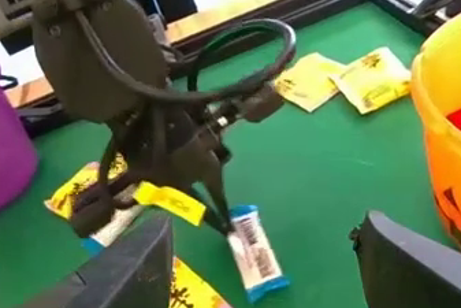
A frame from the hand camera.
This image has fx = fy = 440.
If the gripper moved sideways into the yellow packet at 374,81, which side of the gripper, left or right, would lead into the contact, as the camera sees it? right
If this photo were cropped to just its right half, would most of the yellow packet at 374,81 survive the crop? yes
